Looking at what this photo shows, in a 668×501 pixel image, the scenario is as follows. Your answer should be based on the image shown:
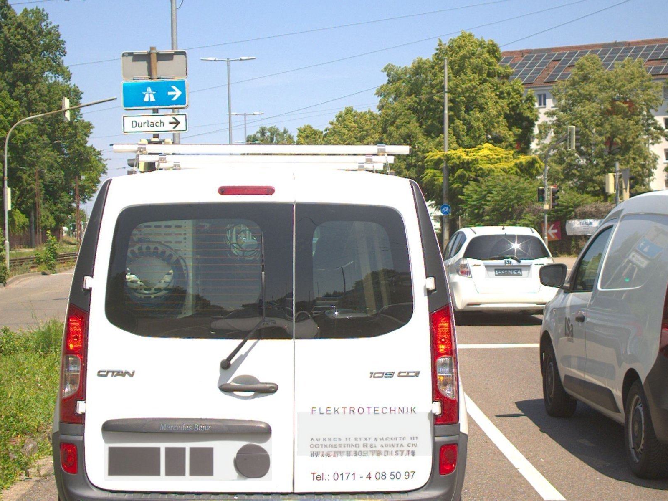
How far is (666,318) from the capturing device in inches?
328

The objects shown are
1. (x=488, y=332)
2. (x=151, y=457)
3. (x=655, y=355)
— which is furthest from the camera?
(x=488, y=332)

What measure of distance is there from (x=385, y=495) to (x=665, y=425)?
305cm

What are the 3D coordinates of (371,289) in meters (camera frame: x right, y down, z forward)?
(0.16, 0.17, 6.07)

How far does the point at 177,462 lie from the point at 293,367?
1.94 feet

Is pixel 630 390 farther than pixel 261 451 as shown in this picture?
Yes

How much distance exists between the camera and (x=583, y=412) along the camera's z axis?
1114 cm

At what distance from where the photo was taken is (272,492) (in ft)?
18.4

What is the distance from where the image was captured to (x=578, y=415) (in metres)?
11.1

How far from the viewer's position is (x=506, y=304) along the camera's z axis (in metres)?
21.0

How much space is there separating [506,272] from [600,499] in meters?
12.7

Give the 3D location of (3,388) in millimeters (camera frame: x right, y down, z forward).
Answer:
(-2524, 1050, 10908)

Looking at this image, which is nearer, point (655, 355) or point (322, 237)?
point (322, 237)

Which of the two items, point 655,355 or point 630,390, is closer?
point 655,355

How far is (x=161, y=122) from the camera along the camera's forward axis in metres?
26.1

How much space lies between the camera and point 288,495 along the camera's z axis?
560cm

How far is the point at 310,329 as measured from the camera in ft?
18.5

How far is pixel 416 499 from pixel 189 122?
2092cm

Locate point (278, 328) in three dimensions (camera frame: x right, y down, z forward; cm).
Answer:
(-22, 30, 561)

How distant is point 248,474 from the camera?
572cm

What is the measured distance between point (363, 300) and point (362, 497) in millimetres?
999

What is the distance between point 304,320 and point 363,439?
0.52 metres

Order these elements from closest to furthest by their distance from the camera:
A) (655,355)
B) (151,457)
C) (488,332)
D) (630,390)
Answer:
(151,457) → (655,355) → (630,390) → (488,332)
